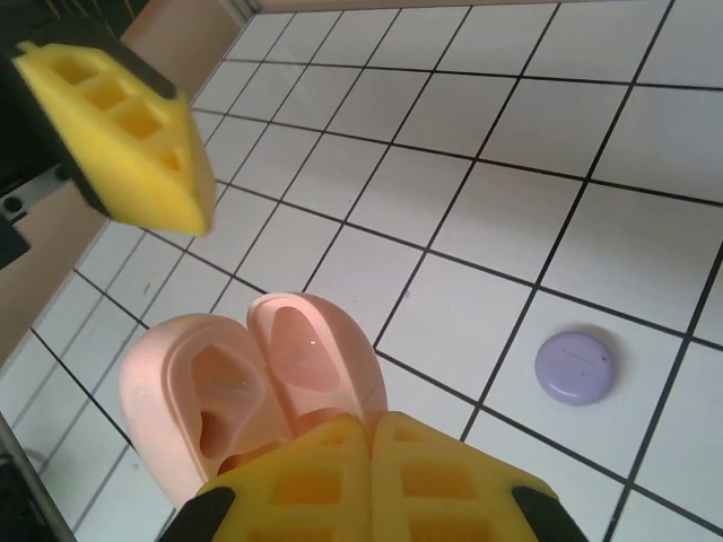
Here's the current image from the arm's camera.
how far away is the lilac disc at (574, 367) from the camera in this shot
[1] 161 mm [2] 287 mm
2
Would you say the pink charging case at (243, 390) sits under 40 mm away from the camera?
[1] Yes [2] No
2
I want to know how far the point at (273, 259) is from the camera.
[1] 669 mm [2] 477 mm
2
